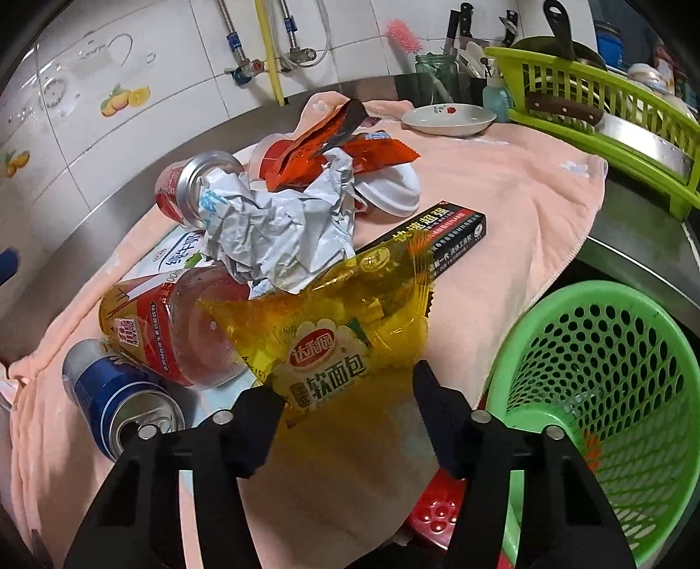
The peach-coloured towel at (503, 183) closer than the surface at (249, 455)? No
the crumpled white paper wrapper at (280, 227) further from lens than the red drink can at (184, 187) No
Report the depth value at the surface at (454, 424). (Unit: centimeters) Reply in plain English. The camera sees the surface at (454, 424) at a depth of 7.4 centimeters.
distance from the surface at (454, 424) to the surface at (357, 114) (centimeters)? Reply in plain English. A string stretched from the surface at (454, 424) to the surface at (357, 114) would measure 18.5 centimeters.
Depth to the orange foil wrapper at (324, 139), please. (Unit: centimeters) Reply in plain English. Along the camera's viewing axis, the orange foil wrapper at (324, 139) is 15.5 centimeters out.
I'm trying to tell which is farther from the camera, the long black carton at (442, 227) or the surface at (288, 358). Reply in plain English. Between the surface at (288, 358) and the long black carton at (442, 227), the one that lies farther from the camera is the long black carton at (442, 227).
